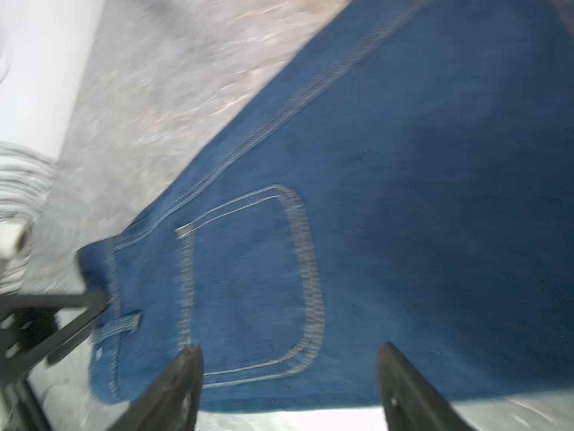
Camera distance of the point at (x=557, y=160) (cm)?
13 cm
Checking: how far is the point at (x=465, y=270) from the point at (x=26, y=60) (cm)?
75 cm
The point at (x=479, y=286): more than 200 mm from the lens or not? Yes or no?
No
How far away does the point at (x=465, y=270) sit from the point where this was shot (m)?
0.14 m
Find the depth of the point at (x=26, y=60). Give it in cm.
48 cm
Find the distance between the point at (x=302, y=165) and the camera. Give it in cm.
20 cm
